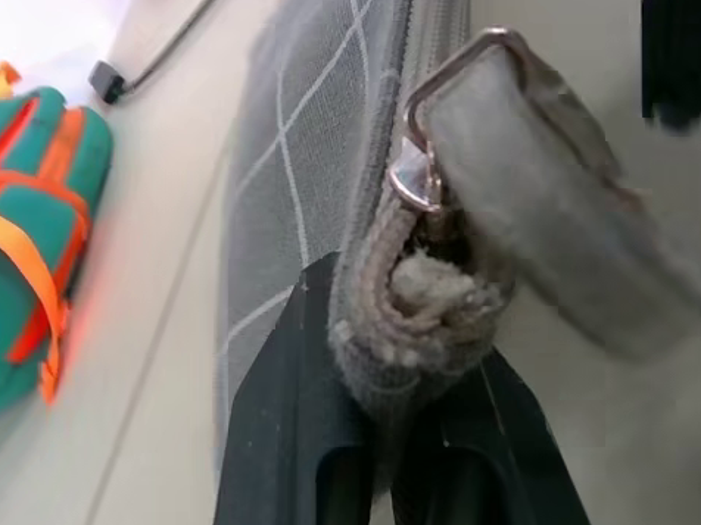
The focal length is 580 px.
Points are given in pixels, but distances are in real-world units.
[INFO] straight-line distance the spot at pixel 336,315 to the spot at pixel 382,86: 4.4 cm.
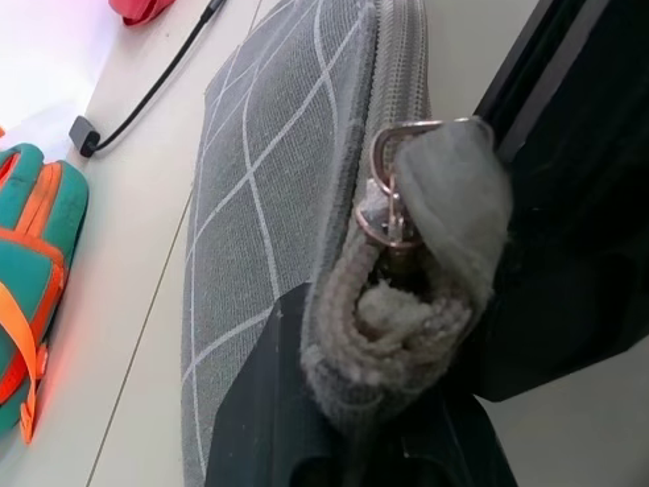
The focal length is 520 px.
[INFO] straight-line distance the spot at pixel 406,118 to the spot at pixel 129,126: 40.5 cm.
